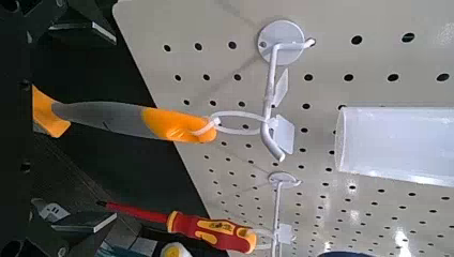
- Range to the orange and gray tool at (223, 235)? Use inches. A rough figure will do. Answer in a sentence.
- The camera sees the orange and gray tool at (223, 235) at a depth of 10 inches.
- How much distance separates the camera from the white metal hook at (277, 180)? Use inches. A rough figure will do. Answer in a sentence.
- From where the picture was taken, the white metal hook at (277, 180) is about 11 inches away.
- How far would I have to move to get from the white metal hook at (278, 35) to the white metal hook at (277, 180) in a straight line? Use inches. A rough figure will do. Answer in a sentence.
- The 3D distance between the white metal hook at (278, 35) and the white metal hook at (277, 180) comes to 7 inches.
